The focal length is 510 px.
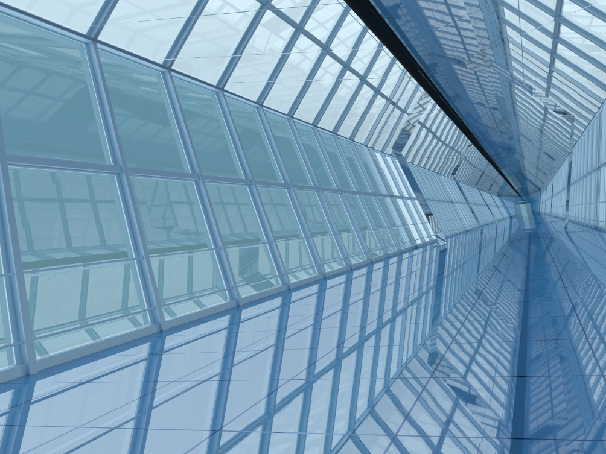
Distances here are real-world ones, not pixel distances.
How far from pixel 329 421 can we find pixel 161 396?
1.51m

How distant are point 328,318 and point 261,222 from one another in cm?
487

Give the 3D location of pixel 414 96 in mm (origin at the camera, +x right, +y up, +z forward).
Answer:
(2478, 2790, 10977)

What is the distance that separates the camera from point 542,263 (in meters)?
10.1

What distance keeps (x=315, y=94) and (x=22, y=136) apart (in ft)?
160

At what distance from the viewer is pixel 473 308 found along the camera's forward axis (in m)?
6.20

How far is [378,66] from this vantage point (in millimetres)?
8590

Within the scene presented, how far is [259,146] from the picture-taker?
38.0 m

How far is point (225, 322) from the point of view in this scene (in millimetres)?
7481

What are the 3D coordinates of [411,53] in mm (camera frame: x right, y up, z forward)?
(1768, 2701, 7846)

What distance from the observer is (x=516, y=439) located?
2.67m

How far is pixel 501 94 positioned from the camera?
41.2ft

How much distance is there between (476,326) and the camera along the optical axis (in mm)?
5212

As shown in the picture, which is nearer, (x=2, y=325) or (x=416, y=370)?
(x=416, y=370)

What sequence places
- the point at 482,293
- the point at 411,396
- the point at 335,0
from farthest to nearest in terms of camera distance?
the point at 482,293 > the point at 335,0 > the point at 411,396

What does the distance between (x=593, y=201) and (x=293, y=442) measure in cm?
2023

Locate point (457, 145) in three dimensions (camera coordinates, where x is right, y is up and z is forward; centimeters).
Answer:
(603, 310, 1996)

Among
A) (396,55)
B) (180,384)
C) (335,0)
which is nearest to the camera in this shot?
(180,384)

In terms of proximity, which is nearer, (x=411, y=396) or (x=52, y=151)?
(x=411, y=396)

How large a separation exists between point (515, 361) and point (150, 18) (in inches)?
231

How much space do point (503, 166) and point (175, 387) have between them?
29827 millimetres

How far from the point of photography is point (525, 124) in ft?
59.7

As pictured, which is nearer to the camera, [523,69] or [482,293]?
[482,293]
